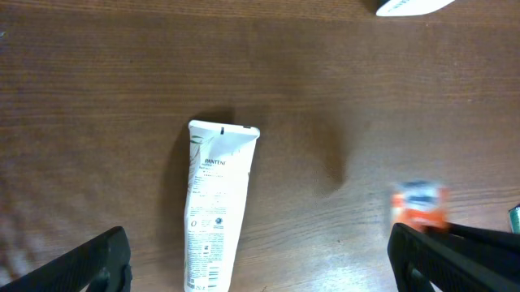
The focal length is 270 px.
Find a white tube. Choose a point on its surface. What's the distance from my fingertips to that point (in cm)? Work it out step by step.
Where the fingertips would meet: at (257, 240), depth ≈ 9.5 cm
White tube: at (223, 142), depth ≈ 26.9 cm
Forward = object depth − fingertip depth = 26.9 − 9.5 = 17.4 cm
Right of the fingertips ≈ -3.7 cm
Down from the fingertips ≈ -3.8 cm
Straight-line distance = √(forward² + right² + down²) = √(17.4² + (-3.7)² + (-3.8)²) = 18.2 cm
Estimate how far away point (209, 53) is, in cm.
27.6
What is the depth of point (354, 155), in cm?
34.3
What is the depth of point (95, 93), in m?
0.26
